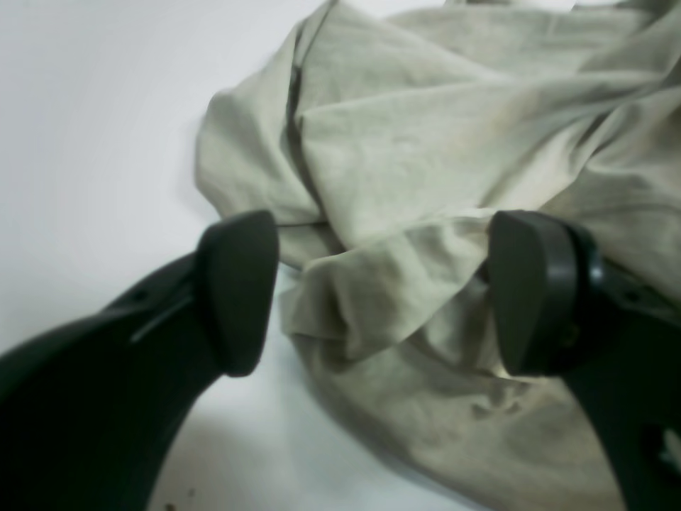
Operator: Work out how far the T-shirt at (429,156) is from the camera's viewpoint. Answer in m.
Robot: 0.224 m
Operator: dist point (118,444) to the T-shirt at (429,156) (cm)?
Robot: 20.0 cm
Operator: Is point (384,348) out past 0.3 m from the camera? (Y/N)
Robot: N
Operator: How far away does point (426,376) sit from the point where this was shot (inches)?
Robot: 7.7 in
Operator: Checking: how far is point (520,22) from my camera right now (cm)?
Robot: 29.7 cm
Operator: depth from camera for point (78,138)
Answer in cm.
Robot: 31.6 cm
